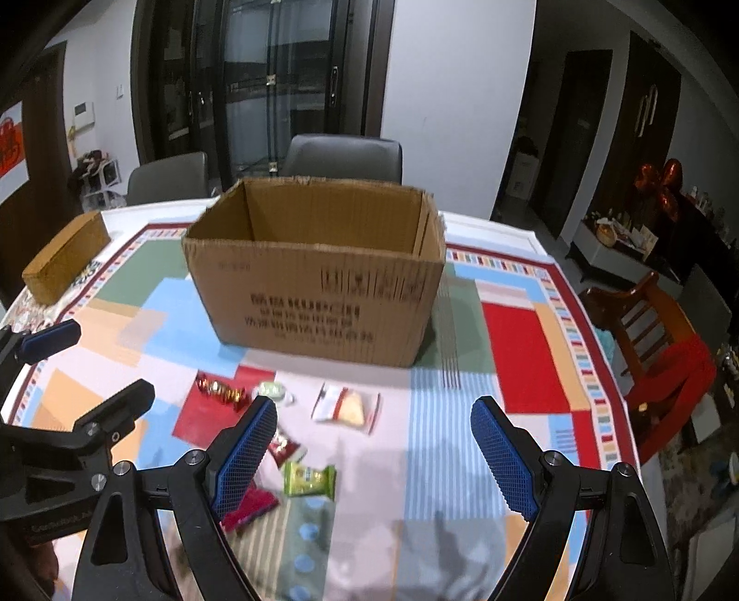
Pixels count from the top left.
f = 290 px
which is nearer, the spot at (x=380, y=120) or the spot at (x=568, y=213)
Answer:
The spot at (x=380, y=120)
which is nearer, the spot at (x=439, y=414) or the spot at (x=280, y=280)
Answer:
The spot at (x=280, y=280)
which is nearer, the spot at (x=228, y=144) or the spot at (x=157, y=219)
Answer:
The spot at (x=157, y=219)
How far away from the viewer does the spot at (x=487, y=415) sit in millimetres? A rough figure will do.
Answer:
About 100 mm
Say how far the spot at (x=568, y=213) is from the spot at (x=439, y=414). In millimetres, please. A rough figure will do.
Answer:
About 2693 mm
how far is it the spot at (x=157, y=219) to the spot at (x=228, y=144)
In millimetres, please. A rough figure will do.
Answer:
About 1037 mm
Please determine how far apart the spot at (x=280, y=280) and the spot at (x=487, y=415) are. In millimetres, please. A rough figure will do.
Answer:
About 187 mm
